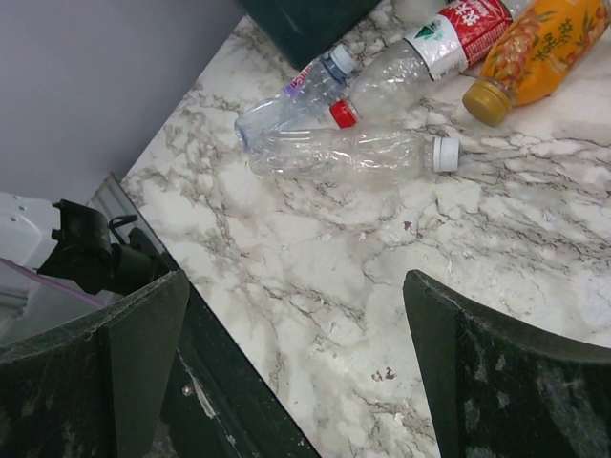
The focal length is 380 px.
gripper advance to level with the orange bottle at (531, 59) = 22.1 centimetres
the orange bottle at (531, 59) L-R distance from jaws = right by 19.0 centimetres
